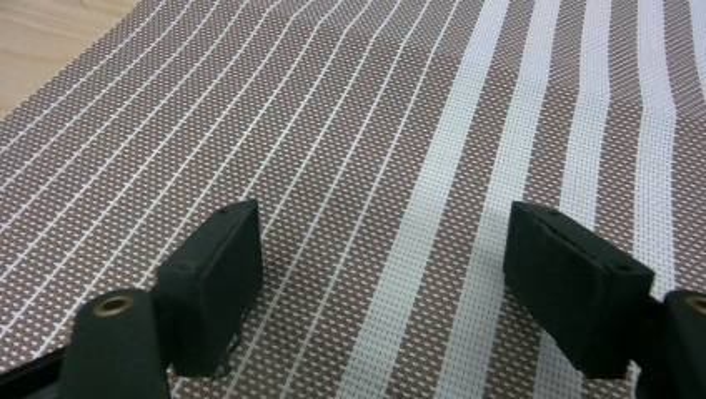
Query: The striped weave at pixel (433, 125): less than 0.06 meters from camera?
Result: nope
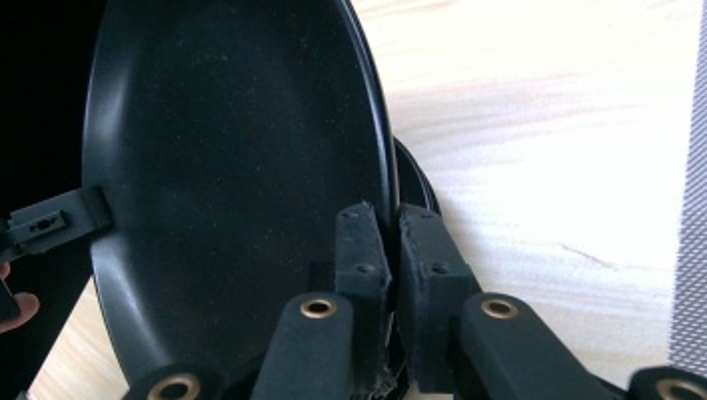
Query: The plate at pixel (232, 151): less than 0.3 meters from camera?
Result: yep
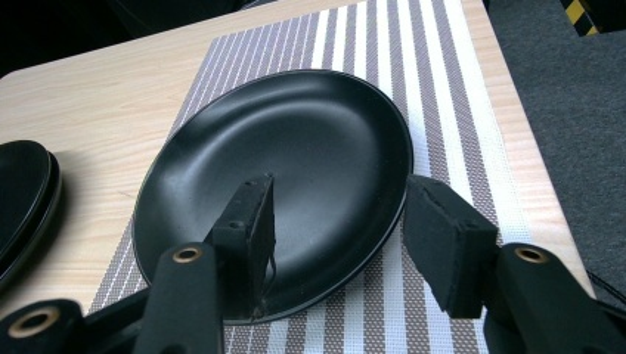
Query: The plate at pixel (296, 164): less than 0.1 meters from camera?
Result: nope
